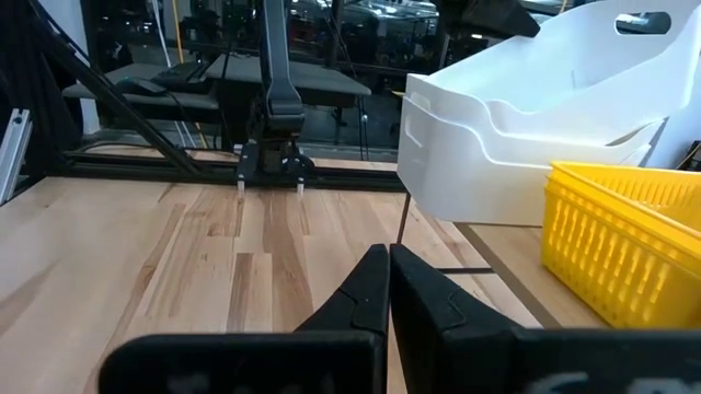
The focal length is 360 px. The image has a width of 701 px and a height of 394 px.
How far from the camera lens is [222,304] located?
37.6cm

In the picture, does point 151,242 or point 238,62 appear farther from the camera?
point 238,62

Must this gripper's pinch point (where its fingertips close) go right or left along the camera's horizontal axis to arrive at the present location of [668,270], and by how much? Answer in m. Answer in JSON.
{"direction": "right", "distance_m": 0.132}

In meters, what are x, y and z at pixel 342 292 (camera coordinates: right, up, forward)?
(-0.003, -0.019, 0.073)

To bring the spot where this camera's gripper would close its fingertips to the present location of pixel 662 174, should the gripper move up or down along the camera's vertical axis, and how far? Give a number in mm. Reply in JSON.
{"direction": "up", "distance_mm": 36}

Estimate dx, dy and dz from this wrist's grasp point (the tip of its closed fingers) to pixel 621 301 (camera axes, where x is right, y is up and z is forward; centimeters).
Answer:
(12.9, -3.6, 7.8)

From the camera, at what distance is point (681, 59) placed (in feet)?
0.873

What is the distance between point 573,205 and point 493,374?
0.206 m

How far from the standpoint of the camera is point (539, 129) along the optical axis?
0.856 feet

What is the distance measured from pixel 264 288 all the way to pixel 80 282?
19.1 centimetres

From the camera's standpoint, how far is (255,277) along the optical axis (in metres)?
0.425

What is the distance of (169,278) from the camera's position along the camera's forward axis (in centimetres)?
40.1

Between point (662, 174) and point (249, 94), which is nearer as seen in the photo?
point (662, 174)

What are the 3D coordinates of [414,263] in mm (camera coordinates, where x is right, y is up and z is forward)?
(14, -16, 89)

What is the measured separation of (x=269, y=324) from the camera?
1.187 feet

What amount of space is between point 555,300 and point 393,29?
350.6 cm

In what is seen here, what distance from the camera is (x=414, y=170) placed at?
31.6 centimetres

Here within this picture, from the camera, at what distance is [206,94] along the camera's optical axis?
1022mm

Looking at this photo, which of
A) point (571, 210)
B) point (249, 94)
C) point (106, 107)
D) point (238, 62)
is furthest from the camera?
point (238, 62)

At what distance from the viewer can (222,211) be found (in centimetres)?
55.7

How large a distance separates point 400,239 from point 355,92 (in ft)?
2.095

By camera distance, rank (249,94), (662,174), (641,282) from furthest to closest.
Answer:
(249,94) > (662,174) > (641,282)

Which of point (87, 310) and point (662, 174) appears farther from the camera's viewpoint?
point (87, 310)

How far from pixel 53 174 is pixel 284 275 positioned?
0.454 m

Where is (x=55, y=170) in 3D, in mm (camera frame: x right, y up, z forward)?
(-498, 46, 578)

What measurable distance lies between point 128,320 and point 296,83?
0.830m

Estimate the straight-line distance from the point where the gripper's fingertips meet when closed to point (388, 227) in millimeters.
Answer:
486
